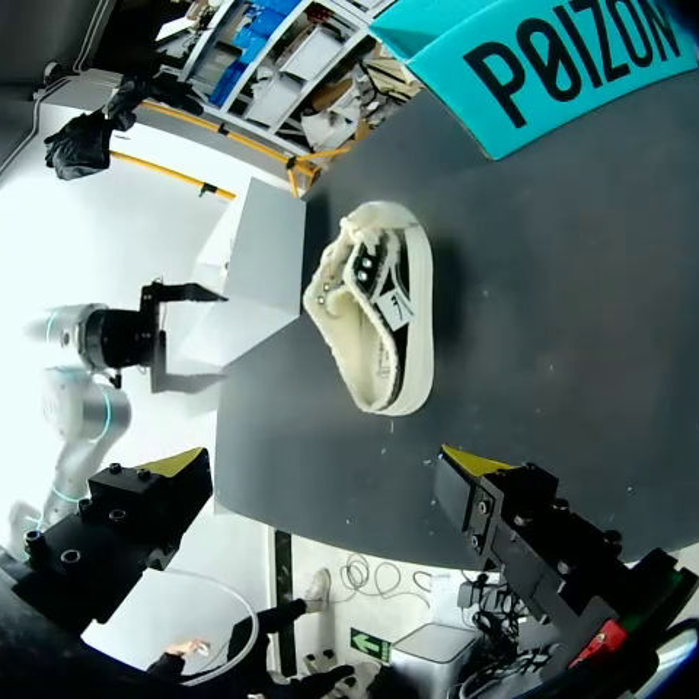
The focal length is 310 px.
Could you tell me the width of the shoe at (370, 291) (centimeters)?
13 centimetres
How far is the white label at (396, 309) from me, looking through this camera (centimeters)?
28 centimetres
